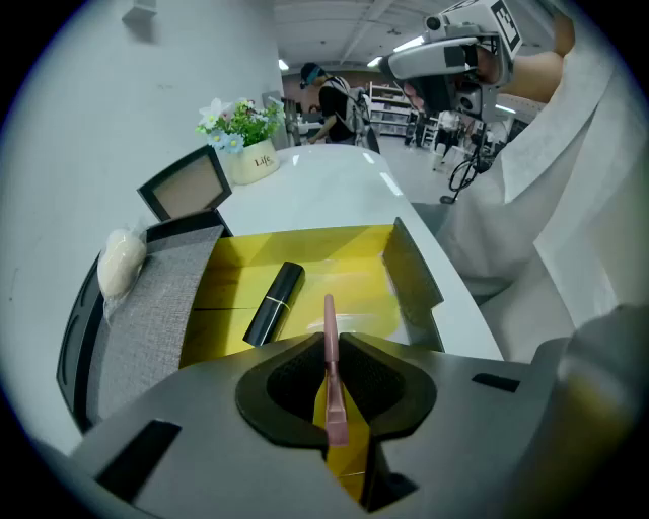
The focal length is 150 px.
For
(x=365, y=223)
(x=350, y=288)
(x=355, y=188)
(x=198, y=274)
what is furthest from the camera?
(x=355, y=188)

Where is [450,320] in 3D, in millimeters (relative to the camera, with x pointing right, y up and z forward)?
(117, -60, 118)

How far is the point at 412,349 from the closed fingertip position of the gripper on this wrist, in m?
0.055

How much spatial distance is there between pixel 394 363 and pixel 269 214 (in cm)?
23.9

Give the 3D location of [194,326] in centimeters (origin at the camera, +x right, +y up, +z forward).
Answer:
(-13.1, -6.6, 11.4)

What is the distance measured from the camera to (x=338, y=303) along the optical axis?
0.436 ft

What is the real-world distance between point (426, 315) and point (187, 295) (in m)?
0.161

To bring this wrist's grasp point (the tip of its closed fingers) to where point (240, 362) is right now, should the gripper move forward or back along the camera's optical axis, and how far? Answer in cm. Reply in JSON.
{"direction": "back", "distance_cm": 5.6}

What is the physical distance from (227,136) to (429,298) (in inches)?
14.16

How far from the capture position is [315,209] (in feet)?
0.747

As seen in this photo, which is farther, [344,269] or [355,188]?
[355,188]

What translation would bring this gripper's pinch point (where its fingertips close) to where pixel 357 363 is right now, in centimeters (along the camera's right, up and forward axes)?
(1.0, -1.0, -2.9)

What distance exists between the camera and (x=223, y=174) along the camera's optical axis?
251 millimetres

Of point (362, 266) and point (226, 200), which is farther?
point (226, 200)

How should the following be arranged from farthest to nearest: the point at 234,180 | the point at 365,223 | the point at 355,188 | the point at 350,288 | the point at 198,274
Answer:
the point at 234,180 → the point at 355,188 → the point at 365,223 → the point at 350,288 → the point at 198,274

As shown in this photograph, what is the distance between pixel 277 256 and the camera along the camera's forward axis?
0.148m

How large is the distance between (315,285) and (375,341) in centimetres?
7.5

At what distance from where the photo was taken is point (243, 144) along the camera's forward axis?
246 mm

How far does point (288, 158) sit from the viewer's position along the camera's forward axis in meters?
0.396

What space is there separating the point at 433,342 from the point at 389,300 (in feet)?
0.178

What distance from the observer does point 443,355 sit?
5.5cm

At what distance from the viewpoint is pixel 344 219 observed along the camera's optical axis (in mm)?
209

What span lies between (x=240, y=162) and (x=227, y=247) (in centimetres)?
24.7

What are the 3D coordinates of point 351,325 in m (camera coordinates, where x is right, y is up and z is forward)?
(0.019, -0.056, 0.121)

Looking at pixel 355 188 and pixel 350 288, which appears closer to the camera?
pixel 350 288

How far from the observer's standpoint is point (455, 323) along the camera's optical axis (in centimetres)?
11.6

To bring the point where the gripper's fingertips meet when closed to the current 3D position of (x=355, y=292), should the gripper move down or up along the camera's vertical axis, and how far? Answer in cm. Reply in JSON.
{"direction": "up", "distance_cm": 2.2}
